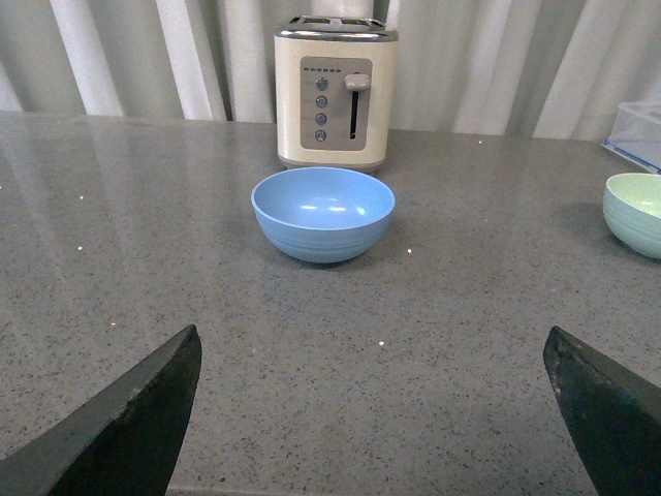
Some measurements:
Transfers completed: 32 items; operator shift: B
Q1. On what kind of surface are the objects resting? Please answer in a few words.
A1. A speckled grey-brown countertop

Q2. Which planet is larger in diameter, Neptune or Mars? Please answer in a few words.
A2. Neptune is larger

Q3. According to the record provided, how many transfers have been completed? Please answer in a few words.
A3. 32 items

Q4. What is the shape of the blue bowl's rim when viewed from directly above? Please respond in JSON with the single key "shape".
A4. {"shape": "round"}

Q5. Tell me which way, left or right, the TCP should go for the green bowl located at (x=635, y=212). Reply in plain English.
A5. To reach the green bowl located at (x=635, y=212), the hand has to go right.

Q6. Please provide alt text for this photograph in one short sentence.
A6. A cream toaster and two bowls stand on a speckled grey surface in front of a pale curtain.

